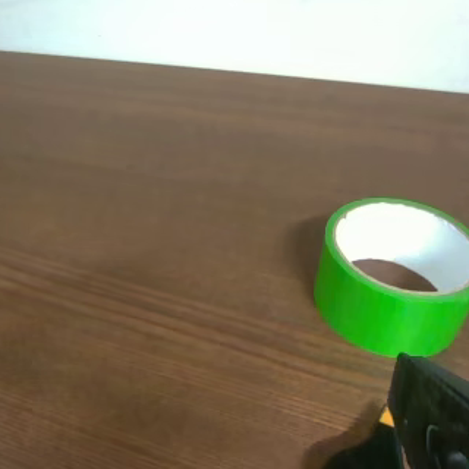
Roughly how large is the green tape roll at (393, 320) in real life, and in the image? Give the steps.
Actual span ~ 9.9 cm
Edges: (360, 345), (429, 207)
Span in pixels = sqrt((429 - 360)**2 + (345 - 207)**2) = 154 px
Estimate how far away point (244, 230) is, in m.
0.369
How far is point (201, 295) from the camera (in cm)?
31.9
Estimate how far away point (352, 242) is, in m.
0.324
